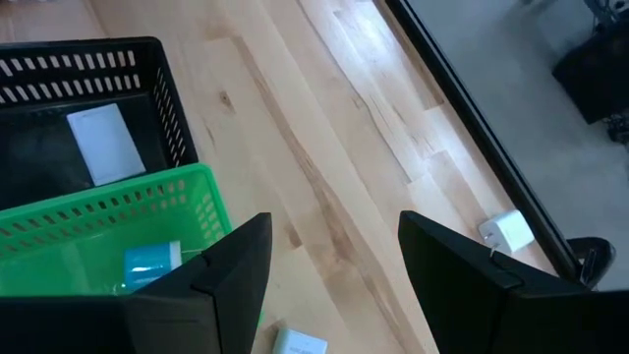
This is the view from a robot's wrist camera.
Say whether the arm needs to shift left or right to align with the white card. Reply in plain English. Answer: Left, as far as I can tell.
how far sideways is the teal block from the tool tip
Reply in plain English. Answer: About 11.6 centimeters to the left, I think.
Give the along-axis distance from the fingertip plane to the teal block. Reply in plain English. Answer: 8.0 centimeters or so.
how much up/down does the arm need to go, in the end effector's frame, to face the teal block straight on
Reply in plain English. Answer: 7.0 centimeters down in the tool frame.
